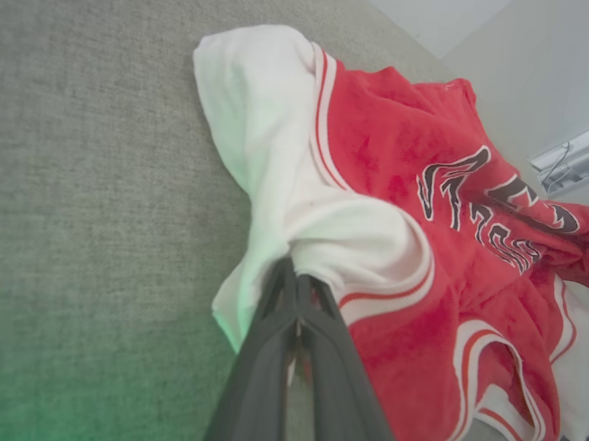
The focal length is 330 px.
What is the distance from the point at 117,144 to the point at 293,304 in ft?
0.239

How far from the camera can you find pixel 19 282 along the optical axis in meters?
0.076

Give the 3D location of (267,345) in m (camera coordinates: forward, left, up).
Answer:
(0.070, 0.006, -0.027)

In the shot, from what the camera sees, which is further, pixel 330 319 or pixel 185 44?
pixel 185 44

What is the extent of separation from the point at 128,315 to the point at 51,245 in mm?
26

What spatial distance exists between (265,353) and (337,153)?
0.099m

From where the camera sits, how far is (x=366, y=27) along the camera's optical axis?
0.266m

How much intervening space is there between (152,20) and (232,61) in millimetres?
38

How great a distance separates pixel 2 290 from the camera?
7.4cm

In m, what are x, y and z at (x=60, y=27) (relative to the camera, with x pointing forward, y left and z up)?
(0.105, 0.074, 0.062)

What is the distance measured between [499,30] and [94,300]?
3.060 ft

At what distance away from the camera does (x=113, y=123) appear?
0.339 ft

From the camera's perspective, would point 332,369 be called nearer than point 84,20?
Yes

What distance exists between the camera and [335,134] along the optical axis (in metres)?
0.147

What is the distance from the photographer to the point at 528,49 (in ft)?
2.524

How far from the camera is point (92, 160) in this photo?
3.76 inches

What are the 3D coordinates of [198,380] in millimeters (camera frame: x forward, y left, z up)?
(92, 28, -47)

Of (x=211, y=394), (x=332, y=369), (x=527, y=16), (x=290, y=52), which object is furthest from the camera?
(x=527, y=16)

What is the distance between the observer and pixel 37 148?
8.8 cm

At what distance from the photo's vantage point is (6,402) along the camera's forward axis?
0.068 m

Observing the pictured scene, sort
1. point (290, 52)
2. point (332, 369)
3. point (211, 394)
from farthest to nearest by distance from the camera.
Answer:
point (290, 52) → point (211, 394) → point (332, 369)

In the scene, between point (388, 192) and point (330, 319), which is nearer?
point (330, 319)

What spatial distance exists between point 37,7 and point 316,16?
0.166 meters
